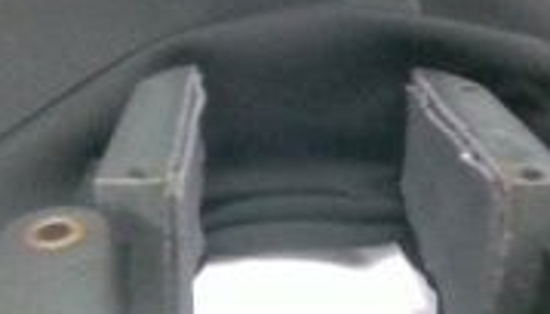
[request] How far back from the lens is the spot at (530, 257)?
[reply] 7.3 centimeters
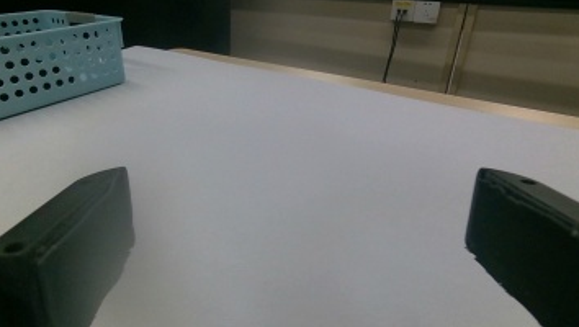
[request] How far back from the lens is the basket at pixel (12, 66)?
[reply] 35.7 centimeters
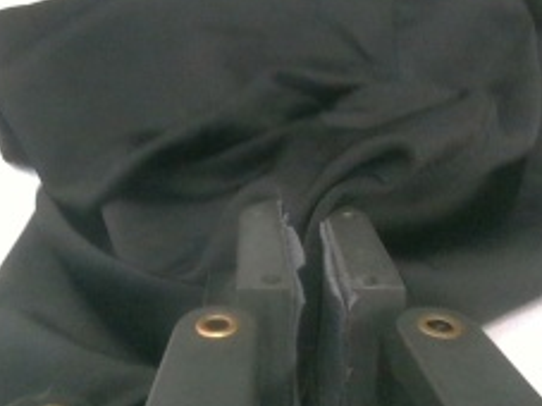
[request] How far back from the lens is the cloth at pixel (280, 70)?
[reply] 21.0 centimeters
